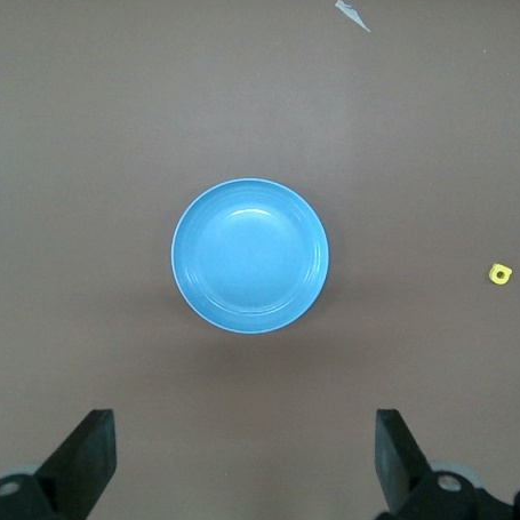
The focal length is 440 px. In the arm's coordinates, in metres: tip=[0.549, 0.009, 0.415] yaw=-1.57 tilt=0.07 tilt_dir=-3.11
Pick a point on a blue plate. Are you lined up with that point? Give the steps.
Blue plate: pixel (249, 244)
Going straight down, the gripper lands at: (265, 248)
Offset right in the image ≈ -0.021 m
Offset up in the image ≈ 0.006 m
Image right, in the arm's axes = (cos(yaw), sin(yaw)) = (cos(-1.57), sin(-1.57)) = (0.001, -1.000)
Image up, in the arm's axes = (-sin(yaw), cos(yaw)) = (1.000, 0.001)
Move = offset right · image right + offset up · image up = -0.021 · (0.001, -1.000) + 0.006 · (1.000, 0.001) = (0.006, 0.021) m
Target = tip + move = (0.549, 0.009) + (0.006, 0.021) = (0.555, 0.030) m
Distance to move = √(0.006² + 0.021²) = 0.022 m
Lined up (within 0.02 m)? 0.022 ≥ 0.02, so no
